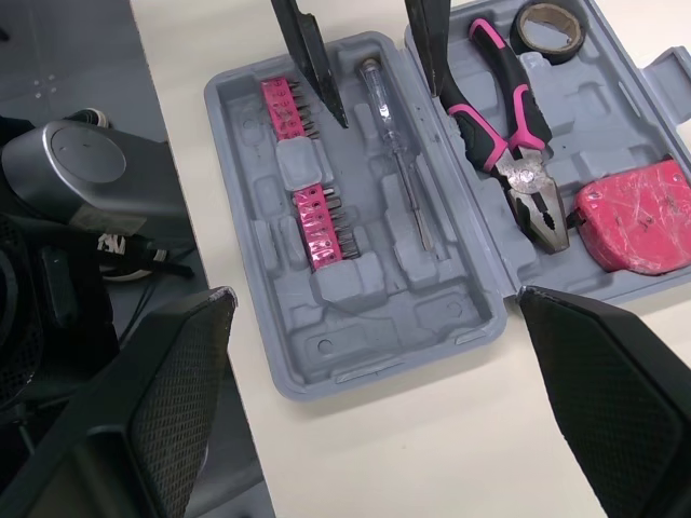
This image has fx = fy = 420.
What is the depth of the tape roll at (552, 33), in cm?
25.4
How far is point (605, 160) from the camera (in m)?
0.234
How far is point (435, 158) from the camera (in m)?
0.235
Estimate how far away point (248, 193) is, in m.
0.246
